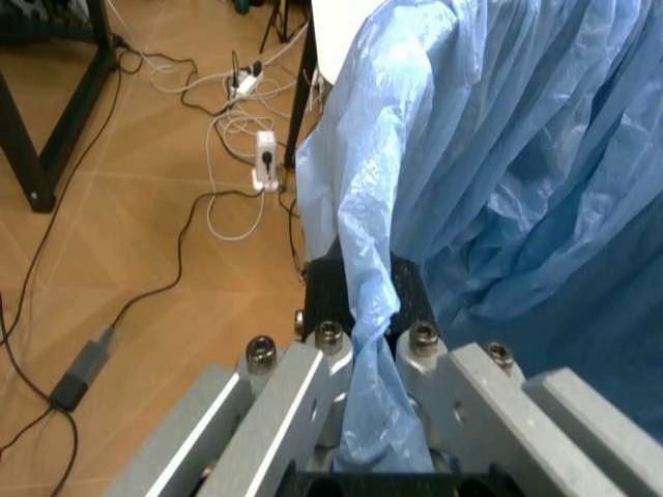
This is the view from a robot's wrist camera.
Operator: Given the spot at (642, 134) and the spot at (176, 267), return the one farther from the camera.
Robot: spot at (176, 267)
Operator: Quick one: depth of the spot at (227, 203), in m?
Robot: 1.22
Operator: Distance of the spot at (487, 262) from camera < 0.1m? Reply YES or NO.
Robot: NO
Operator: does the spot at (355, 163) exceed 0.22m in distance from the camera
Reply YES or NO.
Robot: NO
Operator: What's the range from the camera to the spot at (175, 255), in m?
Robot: 1.06
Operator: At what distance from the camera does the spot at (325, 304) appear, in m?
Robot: 0.10
